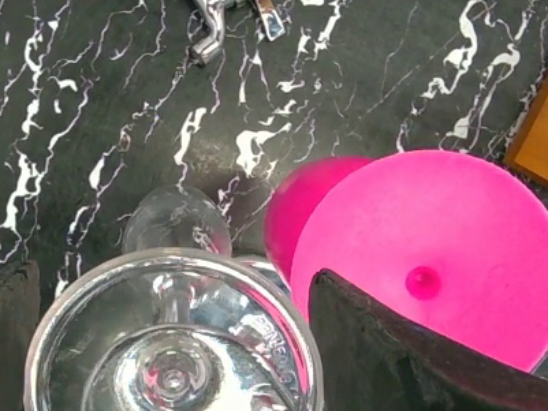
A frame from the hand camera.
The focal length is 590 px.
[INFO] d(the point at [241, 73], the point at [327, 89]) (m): 0.076
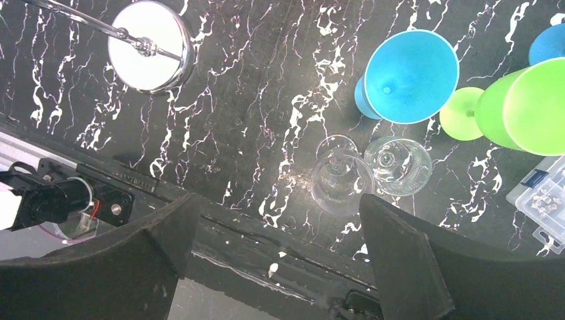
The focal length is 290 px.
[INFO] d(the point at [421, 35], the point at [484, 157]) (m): 0.251
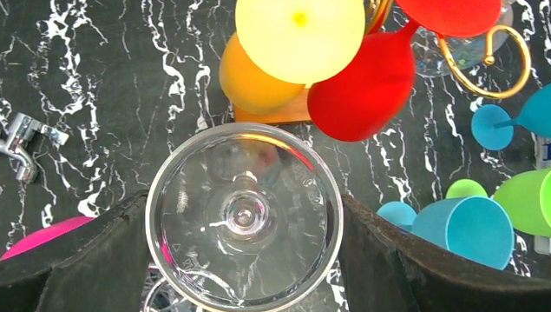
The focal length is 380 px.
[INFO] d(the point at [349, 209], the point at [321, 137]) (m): 0.435
